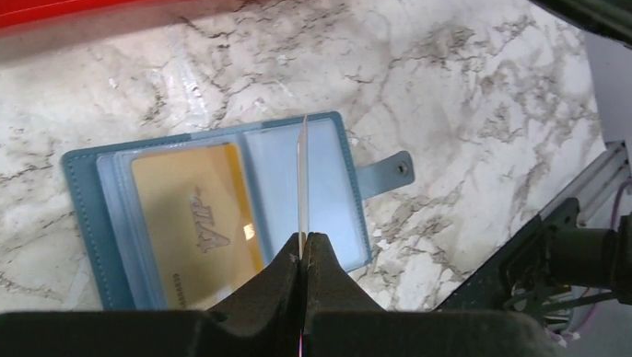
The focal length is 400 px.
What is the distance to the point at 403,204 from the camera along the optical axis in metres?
0.305

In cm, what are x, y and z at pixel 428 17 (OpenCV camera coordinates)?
(9.7, -13.7, 34.2)

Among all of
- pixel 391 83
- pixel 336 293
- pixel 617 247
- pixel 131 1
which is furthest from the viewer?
pixel 617 247

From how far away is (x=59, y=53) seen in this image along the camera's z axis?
178mm

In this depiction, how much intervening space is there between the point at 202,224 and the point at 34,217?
2.70 inches

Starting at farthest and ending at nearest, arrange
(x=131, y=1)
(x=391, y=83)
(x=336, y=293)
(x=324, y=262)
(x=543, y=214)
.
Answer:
(x=543, y=214) > (x=391, y=83) > (x=131, y=1) > (x=324, y=262) > (x=336, y=293)

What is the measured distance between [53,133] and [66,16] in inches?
1.98

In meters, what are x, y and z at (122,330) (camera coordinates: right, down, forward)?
(-0.016, 0.013, 0.033)

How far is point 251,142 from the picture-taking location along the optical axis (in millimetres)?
225

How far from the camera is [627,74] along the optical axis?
57.2 centimetres

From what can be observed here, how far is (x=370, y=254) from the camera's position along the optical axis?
261 millimetres

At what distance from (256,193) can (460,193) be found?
20.9cm

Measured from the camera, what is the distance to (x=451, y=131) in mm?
352

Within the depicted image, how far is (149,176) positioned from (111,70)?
0.175 ft

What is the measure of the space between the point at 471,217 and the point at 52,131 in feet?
1.054

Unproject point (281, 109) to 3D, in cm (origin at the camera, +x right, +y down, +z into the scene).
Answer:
(-2.1, -4.2, 24.5)

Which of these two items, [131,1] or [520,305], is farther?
[520,305]

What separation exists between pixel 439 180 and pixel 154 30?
0.241 meters

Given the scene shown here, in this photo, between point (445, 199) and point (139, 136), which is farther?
point (445, 199)

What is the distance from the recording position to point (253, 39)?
0.237m

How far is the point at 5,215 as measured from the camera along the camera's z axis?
16.2 cm

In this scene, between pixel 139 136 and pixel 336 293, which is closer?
pixel 336 293

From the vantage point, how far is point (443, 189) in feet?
1.111
